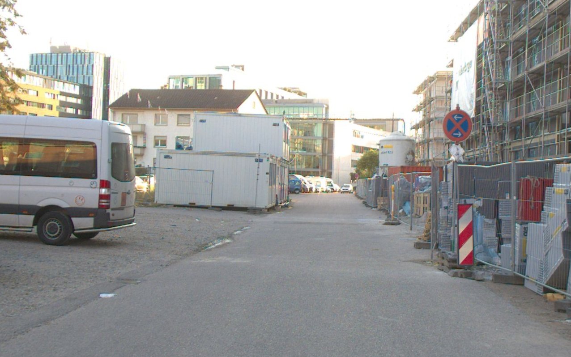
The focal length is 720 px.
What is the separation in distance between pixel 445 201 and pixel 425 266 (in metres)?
3.64

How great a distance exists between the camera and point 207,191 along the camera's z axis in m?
39.3

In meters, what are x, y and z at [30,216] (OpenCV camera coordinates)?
(-5.37, 0.77, 15.76)

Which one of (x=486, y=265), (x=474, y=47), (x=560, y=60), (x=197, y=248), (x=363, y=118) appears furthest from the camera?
(x=363, y=118)

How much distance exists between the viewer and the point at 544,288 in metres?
10.7

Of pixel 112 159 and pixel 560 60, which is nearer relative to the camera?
pixel 112 159

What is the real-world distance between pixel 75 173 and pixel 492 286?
9.01 meters

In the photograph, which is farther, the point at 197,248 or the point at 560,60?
the point at 560,60

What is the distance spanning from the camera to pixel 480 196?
16.0m

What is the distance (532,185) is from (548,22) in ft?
63.0

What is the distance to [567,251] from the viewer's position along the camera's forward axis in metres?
9.65

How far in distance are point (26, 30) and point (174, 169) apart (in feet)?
63.5

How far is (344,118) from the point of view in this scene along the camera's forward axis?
56.7 meters

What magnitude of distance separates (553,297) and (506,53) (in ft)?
104

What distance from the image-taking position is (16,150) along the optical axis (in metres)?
15.9

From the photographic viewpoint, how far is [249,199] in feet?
128

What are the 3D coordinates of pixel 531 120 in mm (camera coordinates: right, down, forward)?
(12008, -2734, 34541)

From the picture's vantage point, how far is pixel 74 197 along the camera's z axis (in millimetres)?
15657

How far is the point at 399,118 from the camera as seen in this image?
56459mm

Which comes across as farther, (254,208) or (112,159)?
(254,208)

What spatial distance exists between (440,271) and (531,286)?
2128mm

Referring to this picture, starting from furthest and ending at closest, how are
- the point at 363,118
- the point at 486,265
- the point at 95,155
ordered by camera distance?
1. the point at 363,118
2. the point at 95,155
3. the point at 486,265

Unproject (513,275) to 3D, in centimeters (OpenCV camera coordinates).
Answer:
(383, 155, 1189)
